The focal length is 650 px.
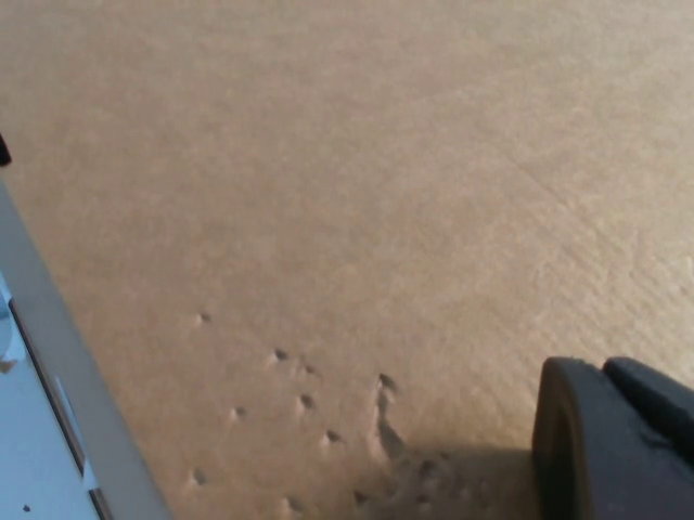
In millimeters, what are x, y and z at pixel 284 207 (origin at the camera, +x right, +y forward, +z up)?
(-12, 147, 14)

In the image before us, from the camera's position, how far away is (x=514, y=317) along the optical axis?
0.134 m

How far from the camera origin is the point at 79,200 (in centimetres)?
14.1

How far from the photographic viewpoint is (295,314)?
128 millimetres

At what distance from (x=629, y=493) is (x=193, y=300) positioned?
0.275ft

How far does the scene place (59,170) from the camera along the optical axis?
146 millimetres

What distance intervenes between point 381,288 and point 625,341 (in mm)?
50

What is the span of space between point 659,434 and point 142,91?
0.457 feet

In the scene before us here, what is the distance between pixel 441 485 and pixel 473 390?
20 mm

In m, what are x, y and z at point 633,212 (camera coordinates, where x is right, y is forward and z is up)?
(0.071, 0.160, 0.014)

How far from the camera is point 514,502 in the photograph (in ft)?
0.364

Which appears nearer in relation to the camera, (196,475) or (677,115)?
(196,475)

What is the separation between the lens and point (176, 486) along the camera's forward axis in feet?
0.348

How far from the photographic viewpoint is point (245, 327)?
125mm

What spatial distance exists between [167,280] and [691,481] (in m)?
0.095

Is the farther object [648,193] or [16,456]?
[16,456]

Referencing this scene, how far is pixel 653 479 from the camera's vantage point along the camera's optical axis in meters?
0.075

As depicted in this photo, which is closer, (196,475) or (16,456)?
(196,475)

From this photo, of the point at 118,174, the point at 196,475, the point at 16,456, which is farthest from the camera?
the point at 16,456

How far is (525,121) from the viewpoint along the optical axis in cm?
17.8

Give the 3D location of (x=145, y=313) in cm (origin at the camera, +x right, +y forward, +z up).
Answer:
(-3.7, 12.5, -0.9)

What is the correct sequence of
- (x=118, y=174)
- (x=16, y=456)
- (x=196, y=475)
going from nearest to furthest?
(x=196, y=475)
(x=118, y=174)
(x=16, y=456)
